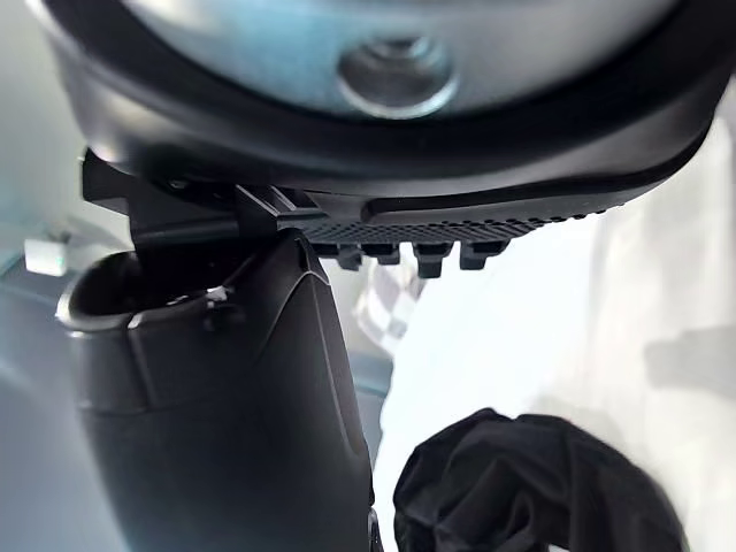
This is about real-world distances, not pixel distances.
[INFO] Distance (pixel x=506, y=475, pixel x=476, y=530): 49 millimeters
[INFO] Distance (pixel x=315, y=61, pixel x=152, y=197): 36 millimeters
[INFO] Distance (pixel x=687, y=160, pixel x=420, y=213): 49 millimeters
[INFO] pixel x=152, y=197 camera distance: 59 millimeters
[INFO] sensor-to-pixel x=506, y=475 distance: 221 millimeters
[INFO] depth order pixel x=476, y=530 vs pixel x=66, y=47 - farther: pixel x=476, y=530
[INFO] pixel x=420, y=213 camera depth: 72 millimeters
